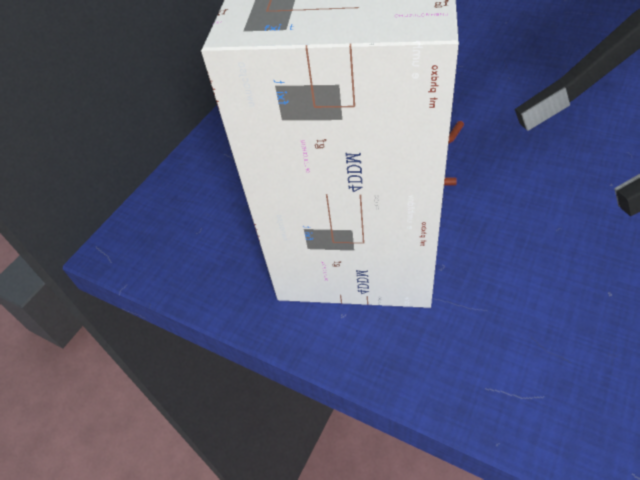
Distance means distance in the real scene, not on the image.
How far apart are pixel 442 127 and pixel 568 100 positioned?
10.1 cm

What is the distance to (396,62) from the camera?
202 millimetres

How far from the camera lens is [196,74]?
452mm

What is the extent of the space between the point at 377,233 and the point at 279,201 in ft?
0.179

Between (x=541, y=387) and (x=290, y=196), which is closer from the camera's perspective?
(x=290, y=196)

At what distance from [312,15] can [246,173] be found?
0.262 ft

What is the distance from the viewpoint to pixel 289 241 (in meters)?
0.297

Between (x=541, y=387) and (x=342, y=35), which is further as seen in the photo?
(x=541, y=387)

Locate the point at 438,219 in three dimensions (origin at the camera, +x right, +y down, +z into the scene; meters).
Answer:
(0.059, -0.010, 0.268)

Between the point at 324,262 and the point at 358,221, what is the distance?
0.043 meters

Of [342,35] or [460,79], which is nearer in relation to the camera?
[342,35]

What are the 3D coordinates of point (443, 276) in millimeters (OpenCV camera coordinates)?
(80, 24, 347)

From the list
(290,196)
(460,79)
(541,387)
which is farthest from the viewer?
(460,79)

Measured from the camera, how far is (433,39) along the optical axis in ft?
0.641

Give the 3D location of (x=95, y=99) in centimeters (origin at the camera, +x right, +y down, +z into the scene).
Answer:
(-15.4, -9.6, 36.8)

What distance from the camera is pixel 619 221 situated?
36.0 cm

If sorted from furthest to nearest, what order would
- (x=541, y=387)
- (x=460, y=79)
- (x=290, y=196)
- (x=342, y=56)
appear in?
(x=460, y=79) → (x=541, y=387) → (x=290, y=196) → (x=342, y=56)

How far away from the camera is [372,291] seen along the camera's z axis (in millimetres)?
327

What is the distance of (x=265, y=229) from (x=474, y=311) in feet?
0.456

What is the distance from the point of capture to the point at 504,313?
32.6 cm

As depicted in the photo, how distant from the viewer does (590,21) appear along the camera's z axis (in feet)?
1.675

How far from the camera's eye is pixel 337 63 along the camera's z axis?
0.206m
